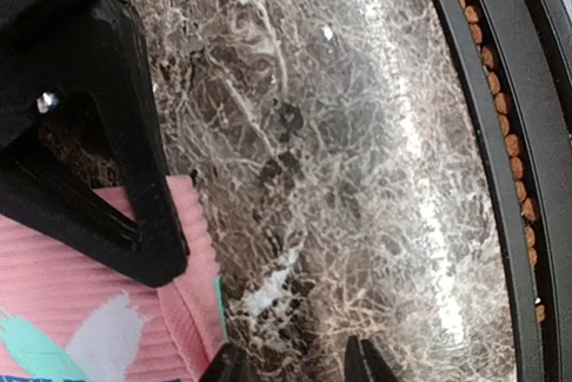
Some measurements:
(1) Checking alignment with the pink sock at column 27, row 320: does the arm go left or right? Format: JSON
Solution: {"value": "left"}
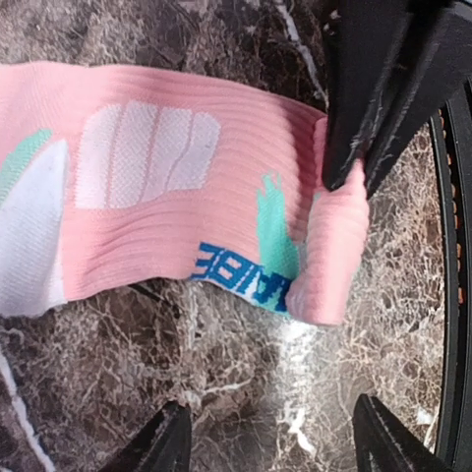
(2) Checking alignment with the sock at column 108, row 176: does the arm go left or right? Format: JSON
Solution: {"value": "left"}
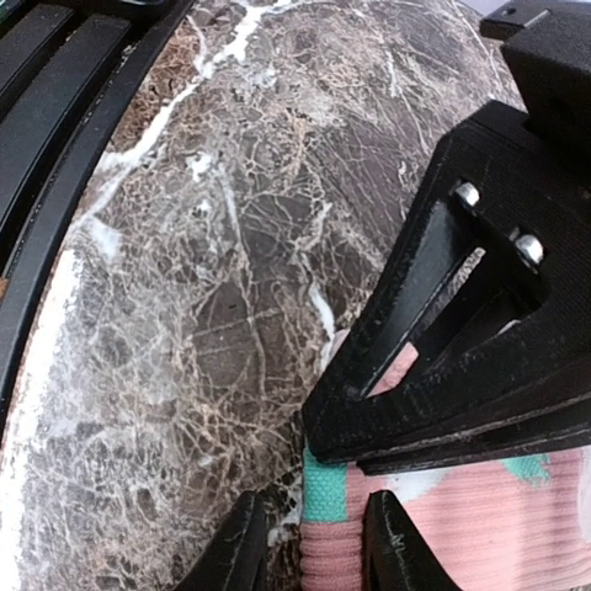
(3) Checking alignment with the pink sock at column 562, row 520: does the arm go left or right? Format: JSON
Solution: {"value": "right"}
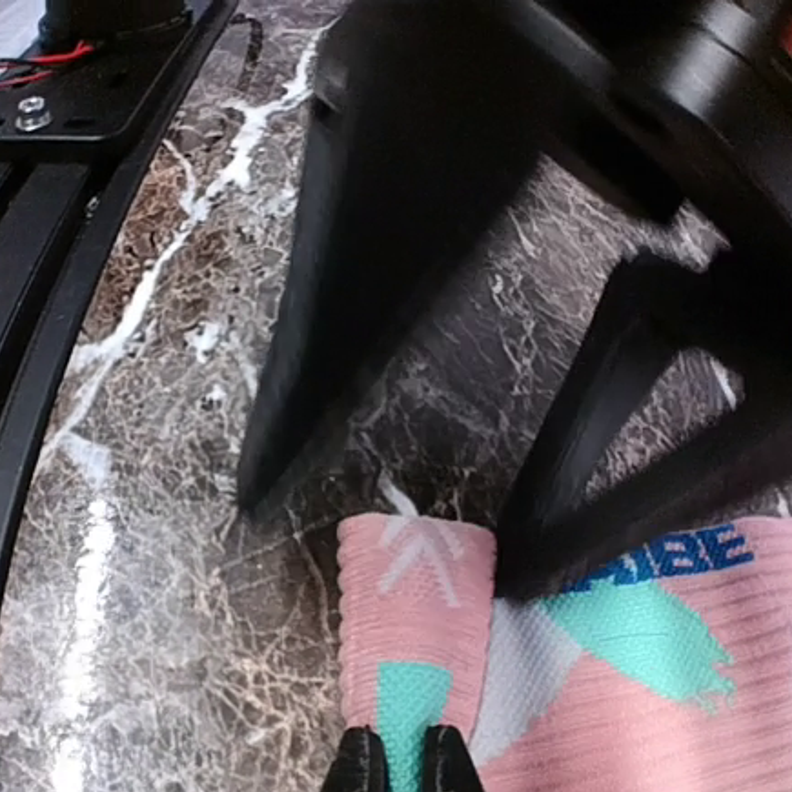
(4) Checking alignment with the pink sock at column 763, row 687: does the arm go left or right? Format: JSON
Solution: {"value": "right"}
